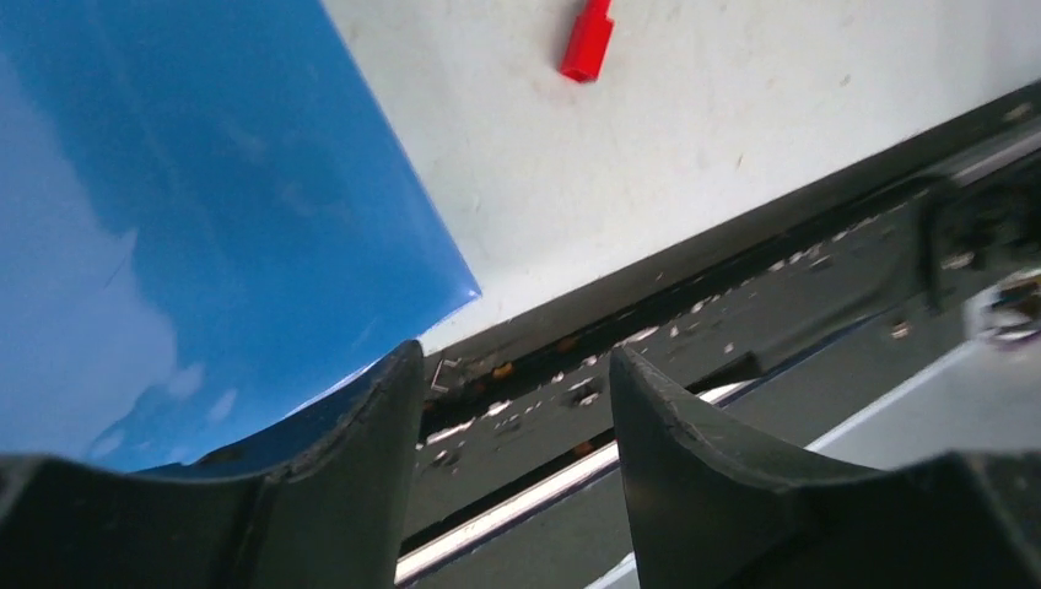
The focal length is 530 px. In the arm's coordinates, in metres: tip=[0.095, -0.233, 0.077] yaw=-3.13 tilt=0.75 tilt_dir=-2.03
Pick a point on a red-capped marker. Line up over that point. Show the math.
Red-capped marker: at (591, 33)
Going straight down, the gripper lands at: (450, 302)
Error right in the image ≈ 0.056 m
Error up in the image ≈ 0.103 m
Image right, in the arm's axes = (cos(yaw), sin(yaw)) = (cos(-3.13), sin(-3.13)) = (-1.000, -0.012)
Image up, in the arm's axes = (-sin(yaw), cos(yaw)) = (0.012, -1.000)
Move = error right * image right + error up * image up = 0.056 * (-1.000, -0.012) + 0.103 * (0.012, -1.000) = (-0.055, -0.104) m
Target = tip + move = (0.095, -0.233) + (-0.055, -0.104) = (0.040, -0.337) m
Distance to move = sqrt((-0.055)^2 + (-0.104)^2) = 0.118 m
Lined up before the move (within 0.02 m)? 0.118 >= 0.02, so no
